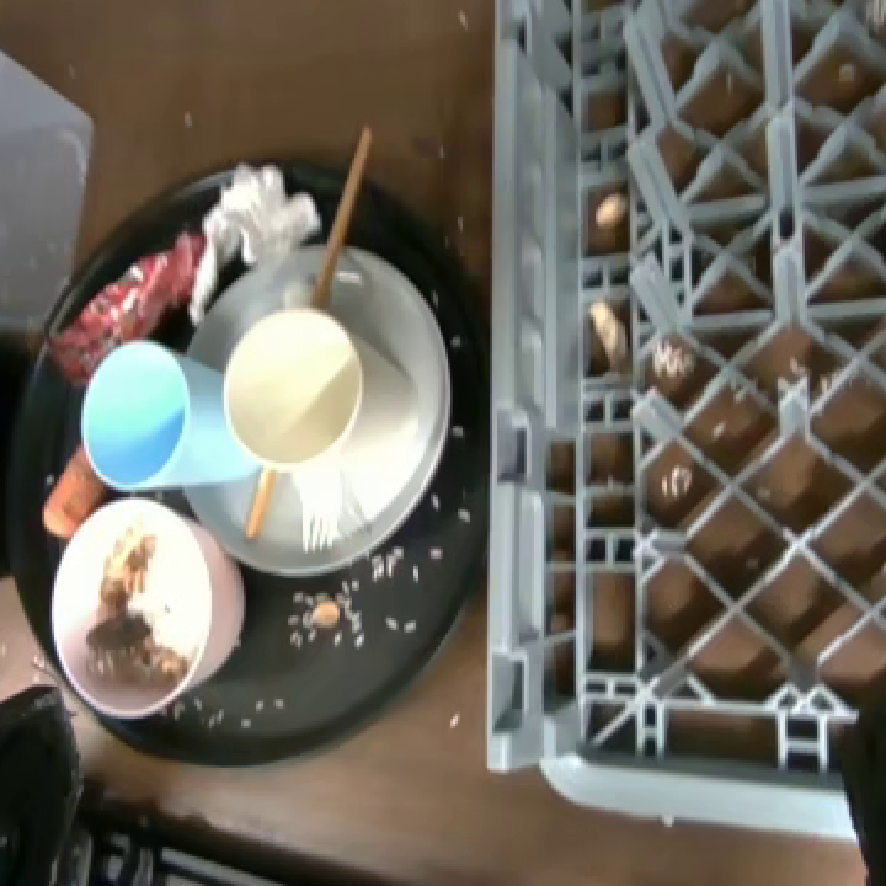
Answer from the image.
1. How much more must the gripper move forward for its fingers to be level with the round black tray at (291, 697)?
11.0 in
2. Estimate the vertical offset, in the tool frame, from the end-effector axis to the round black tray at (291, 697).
9.8 in down
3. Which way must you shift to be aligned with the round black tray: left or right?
left
